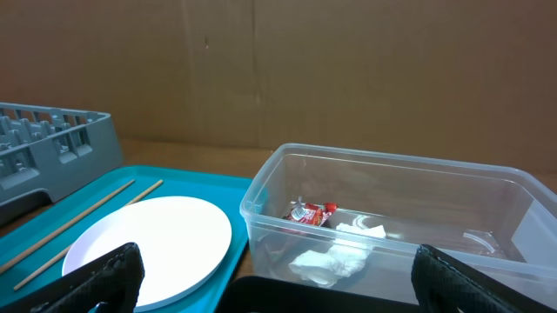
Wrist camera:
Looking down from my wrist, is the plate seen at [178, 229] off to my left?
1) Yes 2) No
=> 1) Yes
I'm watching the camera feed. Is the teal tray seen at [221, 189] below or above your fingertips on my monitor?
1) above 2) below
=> 1) above
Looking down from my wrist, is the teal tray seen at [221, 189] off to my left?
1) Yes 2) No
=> 1) Yes
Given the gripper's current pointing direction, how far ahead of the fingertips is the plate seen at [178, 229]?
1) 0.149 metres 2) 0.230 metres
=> 2) 0.230 metres
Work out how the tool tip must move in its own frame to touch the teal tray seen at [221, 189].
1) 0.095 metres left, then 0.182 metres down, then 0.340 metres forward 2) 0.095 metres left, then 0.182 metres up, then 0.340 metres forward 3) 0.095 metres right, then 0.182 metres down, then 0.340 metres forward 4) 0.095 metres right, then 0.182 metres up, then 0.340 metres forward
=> 1) 0.095 metres left, then 0.182 metres down, then 0.340 metres forward
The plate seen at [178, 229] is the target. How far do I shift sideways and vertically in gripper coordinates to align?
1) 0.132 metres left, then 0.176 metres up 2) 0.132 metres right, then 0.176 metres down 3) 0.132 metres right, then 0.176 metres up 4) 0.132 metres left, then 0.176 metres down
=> 4) 0.132 metres left, then 0.176 metres down
